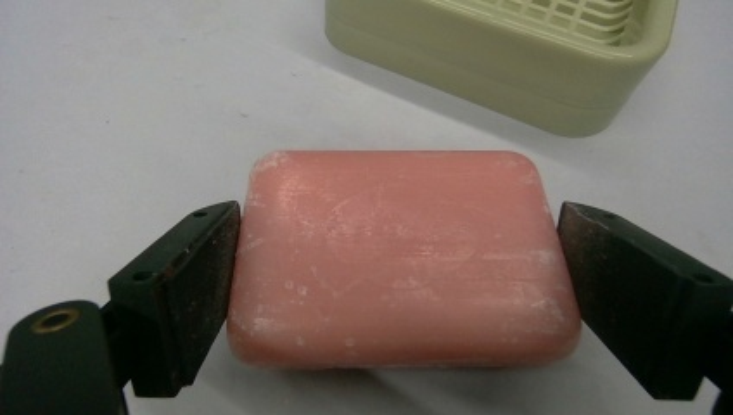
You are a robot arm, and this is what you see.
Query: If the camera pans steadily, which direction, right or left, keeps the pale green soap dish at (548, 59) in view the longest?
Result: Right
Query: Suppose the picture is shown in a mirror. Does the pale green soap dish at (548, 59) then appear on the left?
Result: Yes
